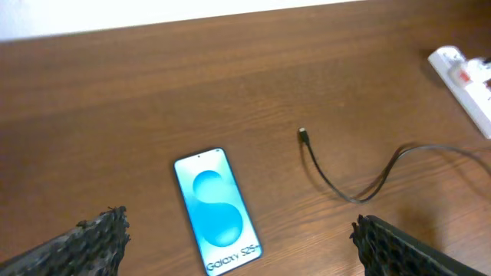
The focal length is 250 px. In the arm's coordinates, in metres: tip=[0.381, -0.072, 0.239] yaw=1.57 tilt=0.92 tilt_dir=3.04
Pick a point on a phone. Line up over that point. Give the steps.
Phone: pixel (225, 236)
Going straight down, the gripper lands at: (216, 249)
Error right in the image ~ 0.011 m
Error up in the image ~ 0.016 m
Image right, in the arm's axes = (cos(yaw), sin(yaw)) = (cos(1.57), sin(1.57)) = (0.001, 1.000)
Image up, in the arm's axes = (-sin(yaw), cos(yaw)) = (-1.000, 0.001)
Move = error right * image right + error up * image up = 0.011 * (0.001, 1.000) + 0.016 * (-1.000, 0.001) = (-0.016, 0.011) m
Target = tip + move = (0.381, -0.072) + (-0.016, 0.011) = (0.365, -0.061) m
Distance to move = sqrt((-0.016)**2 + 0.011**2) = 0.019 m
Lined up to begin with (within 0.02 m)? 0.019 < 0.02, so yes
